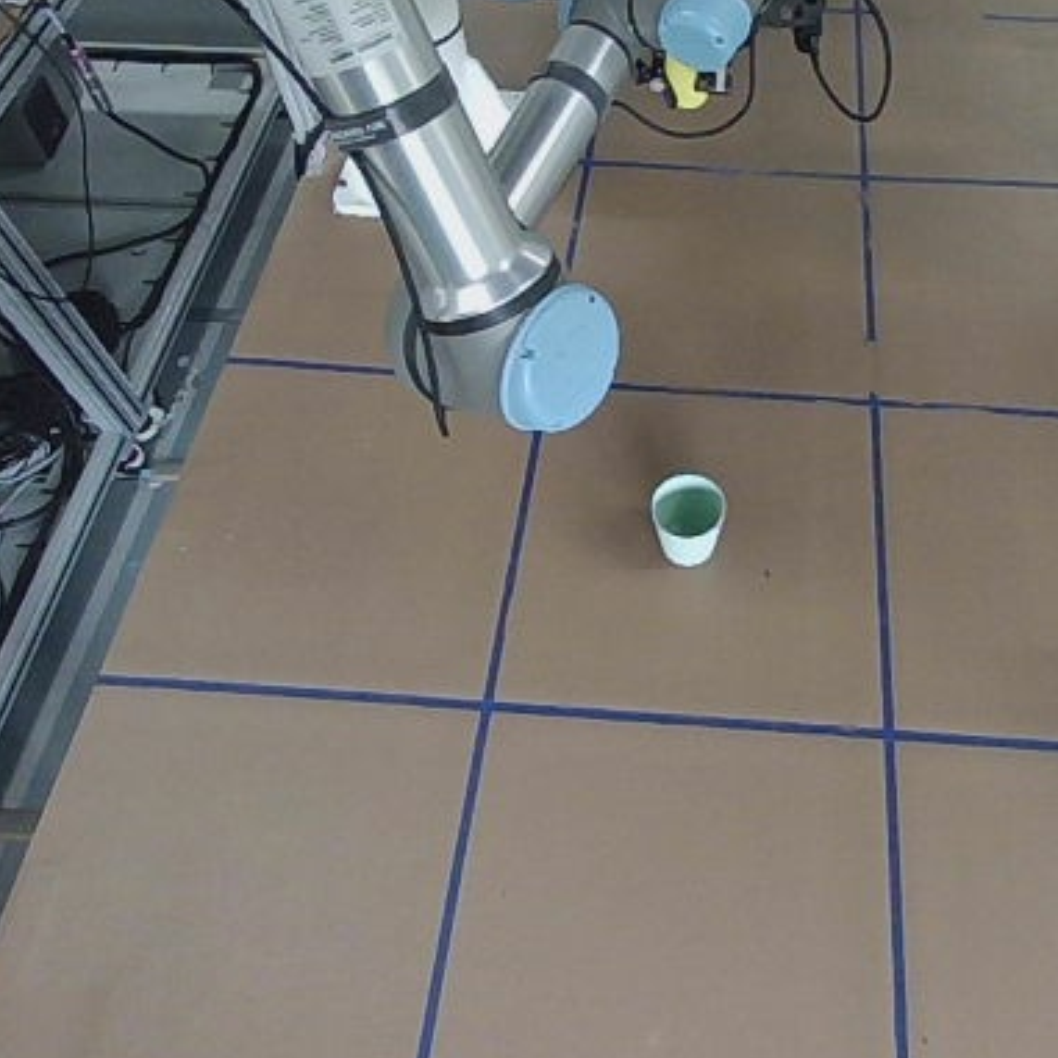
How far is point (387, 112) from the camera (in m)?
0.67
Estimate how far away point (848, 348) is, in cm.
128.9
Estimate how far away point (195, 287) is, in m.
2.36
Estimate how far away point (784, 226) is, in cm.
140.3
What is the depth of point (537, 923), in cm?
91.2
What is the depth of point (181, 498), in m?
1.15
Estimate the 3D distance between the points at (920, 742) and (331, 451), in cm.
72.8
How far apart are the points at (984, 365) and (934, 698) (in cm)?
44.1
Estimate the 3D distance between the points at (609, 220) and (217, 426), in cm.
56.6
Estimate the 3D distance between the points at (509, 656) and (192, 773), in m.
0.32
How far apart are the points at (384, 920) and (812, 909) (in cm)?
38.1
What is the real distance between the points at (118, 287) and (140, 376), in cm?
29.2
